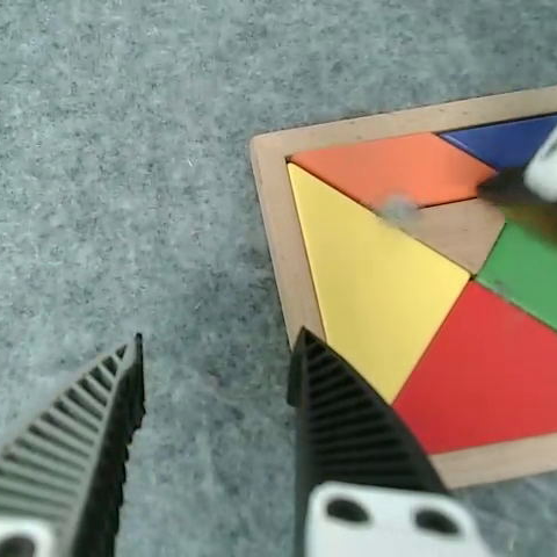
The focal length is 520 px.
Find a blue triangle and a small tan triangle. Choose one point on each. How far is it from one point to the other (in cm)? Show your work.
Blue triangle: at (507, 144), depth ≈ 17.9 cm
Small tan triangle: at (461, 231), depth ≈ 17.0 cm
Offset in the image plane ≈ 3.6 cm
Depth offset = 17.9 - 17.0 = 0.9 cm
Distance = √(offset in the image plane² + depth offset²) = √(3.6² + 0.9²) = 3.7 cm
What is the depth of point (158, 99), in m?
0.20
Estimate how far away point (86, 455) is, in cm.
9.0
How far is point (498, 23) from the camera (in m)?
0.20
